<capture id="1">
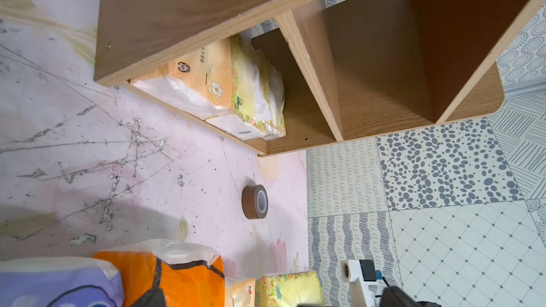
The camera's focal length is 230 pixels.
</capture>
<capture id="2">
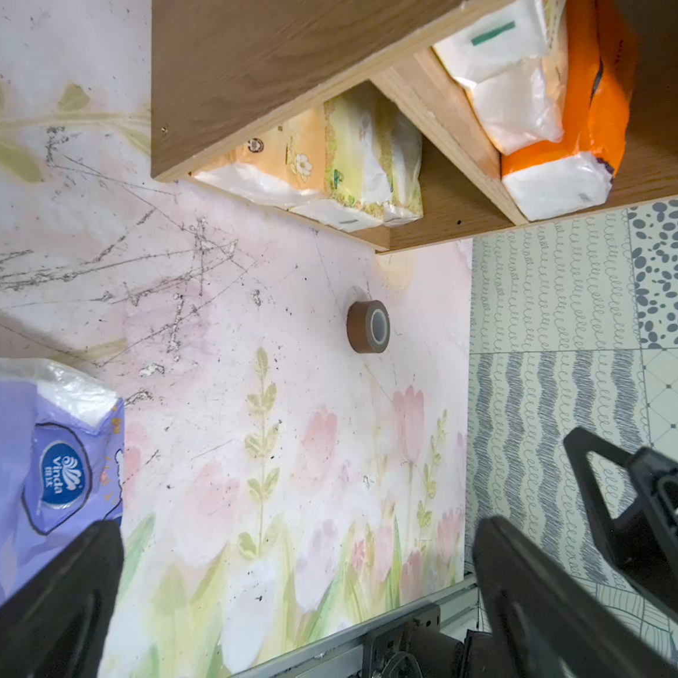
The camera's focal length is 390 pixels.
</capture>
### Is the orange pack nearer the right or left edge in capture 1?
left

